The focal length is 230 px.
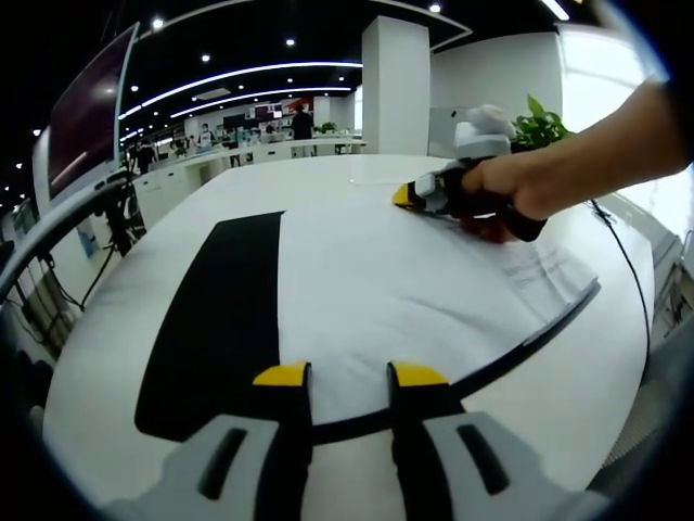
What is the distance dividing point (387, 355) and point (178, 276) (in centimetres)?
22.6

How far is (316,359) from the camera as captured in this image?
12.6cm

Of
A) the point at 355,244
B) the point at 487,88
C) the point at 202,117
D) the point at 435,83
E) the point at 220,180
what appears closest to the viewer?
the point at 355,244

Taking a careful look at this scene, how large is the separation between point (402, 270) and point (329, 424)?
0.138 meters

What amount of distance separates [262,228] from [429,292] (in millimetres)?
228

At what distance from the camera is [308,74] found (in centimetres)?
471.9

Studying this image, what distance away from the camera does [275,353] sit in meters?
0.130

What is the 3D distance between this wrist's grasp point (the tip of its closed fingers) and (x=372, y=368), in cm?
1.0

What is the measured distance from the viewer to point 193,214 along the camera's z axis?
37.3 cm

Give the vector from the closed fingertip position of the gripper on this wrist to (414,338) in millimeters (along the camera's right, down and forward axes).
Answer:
(37, -10, 19)

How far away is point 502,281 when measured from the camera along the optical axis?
0.564 feet

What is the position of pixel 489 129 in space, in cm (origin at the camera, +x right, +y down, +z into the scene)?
(15.6, -14.6, 18.9)

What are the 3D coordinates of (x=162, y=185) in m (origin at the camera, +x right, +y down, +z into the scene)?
(-1.949, -0.784, 1.676)

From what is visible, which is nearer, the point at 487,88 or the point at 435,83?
the point at 487,88

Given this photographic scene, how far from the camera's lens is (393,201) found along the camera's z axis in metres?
0.338

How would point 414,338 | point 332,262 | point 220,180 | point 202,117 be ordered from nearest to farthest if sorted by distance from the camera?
point 414,338, point 332,262, point 220,180, point 202,117

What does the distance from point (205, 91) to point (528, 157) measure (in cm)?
663.2

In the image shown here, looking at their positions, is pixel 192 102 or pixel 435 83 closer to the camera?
pixel 435 83

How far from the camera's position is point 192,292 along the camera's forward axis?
178mm

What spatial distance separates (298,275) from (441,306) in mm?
122

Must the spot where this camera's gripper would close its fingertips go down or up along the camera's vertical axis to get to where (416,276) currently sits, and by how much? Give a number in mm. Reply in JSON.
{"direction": "up", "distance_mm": 45}

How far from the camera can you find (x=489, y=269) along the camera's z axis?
188 millimetres

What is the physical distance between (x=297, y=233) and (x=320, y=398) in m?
0.201

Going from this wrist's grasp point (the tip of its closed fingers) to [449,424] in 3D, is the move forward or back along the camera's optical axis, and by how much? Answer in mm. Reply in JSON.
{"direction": "back", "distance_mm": 60}

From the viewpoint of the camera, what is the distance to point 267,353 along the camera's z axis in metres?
0.129

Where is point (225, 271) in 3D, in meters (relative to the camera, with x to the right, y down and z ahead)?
(-0.126, 0.011, 0.206)
